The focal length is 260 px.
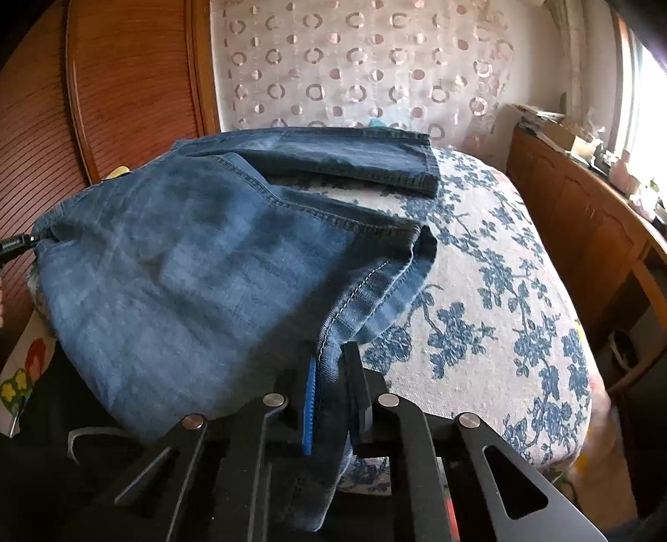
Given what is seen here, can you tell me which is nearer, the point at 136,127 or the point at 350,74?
the point at 136,127

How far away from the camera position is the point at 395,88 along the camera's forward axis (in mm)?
1581

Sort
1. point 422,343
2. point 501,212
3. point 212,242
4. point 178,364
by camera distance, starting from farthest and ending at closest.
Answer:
point 501,212
point 212,242
point 422,343
point 178,364

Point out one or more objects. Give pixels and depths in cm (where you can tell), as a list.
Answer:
- low wooden cabinet (588, 215)
- bed cover (481, 292): 15.1 cm

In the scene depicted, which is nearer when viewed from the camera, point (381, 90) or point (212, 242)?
point (212, 242)

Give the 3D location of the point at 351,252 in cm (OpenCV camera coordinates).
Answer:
(1.0, -1.1, 15.7)

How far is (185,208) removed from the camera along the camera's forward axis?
0.167 metres

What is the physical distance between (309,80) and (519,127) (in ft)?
5.336

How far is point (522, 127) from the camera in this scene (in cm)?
140.1

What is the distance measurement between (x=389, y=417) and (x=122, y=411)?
110mm

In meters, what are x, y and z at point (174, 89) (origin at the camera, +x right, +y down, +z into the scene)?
(-0.716, -0.844, 0.838)

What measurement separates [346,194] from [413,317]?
0.470ft

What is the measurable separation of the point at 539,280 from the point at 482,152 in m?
2.048

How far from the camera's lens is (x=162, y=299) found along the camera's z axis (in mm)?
122

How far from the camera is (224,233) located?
0.158 meters

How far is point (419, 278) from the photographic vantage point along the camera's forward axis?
0.153 m

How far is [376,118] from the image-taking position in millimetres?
1767

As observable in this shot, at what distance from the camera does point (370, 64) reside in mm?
1484
